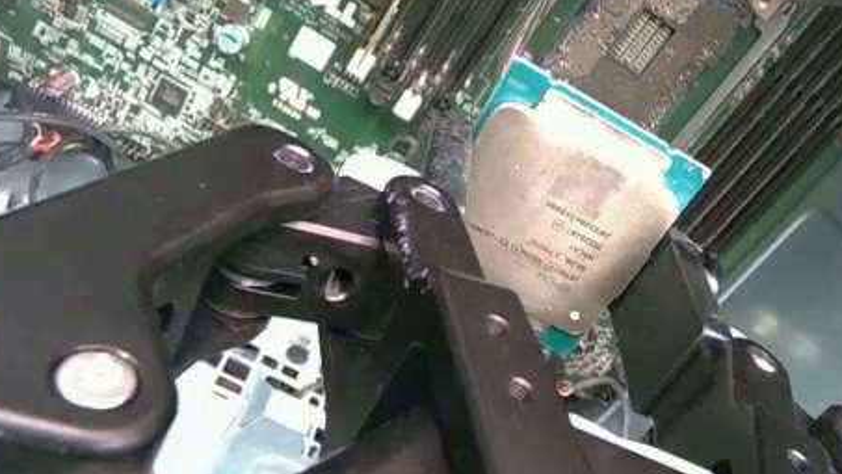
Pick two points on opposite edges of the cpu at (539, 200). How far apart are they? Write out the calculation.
Actual size ≈ 4.1 cm
Opposite edges: (471, 157), (640, 265)
Size in the image = √((640 − 471)² + (265 − 157)²) = 201 px
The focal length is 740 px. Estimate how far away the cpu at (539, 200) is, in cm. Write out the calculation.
Distance = focal length × actual size / size in the image = 740 × 4.1 / 201 = 15.1 cm
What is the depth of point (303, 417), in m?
0.25
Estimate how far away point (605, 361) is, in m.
0.33
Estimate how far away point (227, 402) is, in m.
0.30
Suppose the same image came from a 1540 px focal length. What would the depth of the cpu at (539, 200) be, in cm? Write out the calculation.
Distance = focal length × actual size / size in the image = 1540 × 4.1 / 201 = 31.4 cm
